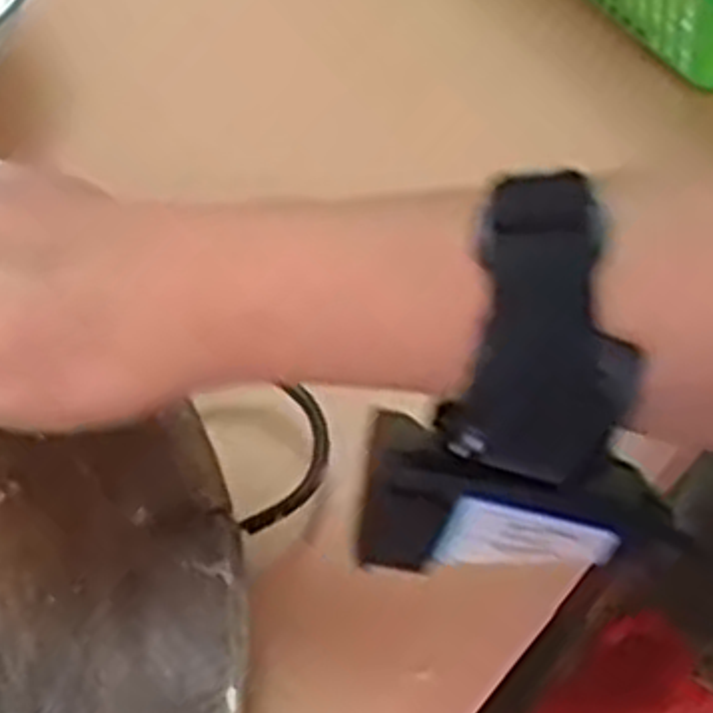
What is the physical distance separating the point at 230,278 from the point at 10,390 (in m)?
0.055

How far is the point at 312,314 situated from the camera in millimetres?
294

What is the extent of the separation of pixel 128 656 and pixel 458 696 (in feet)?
0.324

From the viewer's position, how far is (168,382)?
0.295 metres

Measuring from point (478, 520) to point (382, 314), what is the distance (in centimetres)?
6.5

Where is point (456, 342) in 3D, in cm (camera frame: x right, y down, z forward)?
(2.2, -0.3, 28.9)

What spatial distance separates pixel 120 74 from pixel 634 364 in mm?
470

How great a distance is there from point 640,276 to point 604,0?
12.43 inches

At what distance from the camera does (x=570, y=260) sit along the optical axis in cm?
27.9

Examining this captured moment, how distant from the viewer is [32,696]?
322 mm

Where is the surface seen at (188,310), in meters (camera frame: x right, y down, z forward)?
(-0.038, -0.010, 0.293)

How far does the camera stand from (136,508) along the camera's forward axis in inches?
14.07

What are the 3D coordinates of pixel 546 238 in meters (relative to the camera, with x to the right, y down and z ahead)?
(0.040, -0.025, 0.282)

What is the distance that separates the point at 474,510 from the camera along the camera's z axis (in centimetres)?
32.3

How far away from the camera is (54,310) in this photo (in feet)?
0.940

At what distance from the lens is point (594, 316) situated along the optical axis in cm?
28.5

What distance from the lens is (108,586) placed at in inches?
13.48
